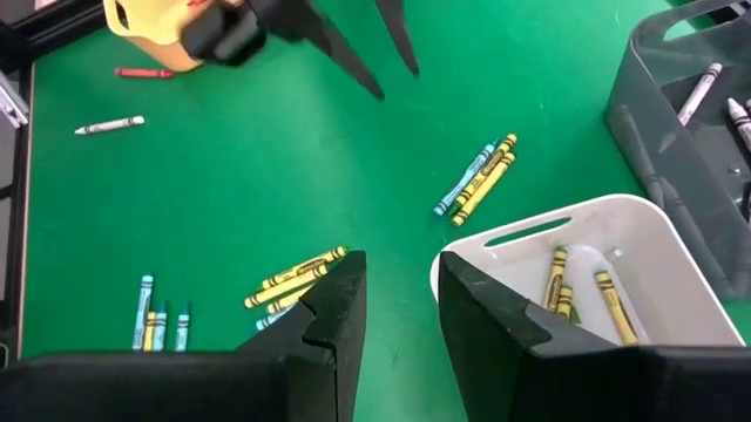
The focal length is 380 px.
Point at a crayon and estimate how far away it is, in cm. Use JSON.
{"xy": [467, 209], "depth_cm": 31.2}
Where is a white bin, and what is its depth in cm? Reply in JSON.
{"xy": [616, 233], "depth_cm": 24.9}
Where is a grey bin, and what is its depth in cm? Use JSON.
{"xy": [689, 160], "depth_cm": 23.1}
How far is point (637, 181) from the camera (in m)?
0.298
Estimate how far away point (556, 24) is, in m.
0.366
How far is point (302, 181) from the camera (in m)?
0.366
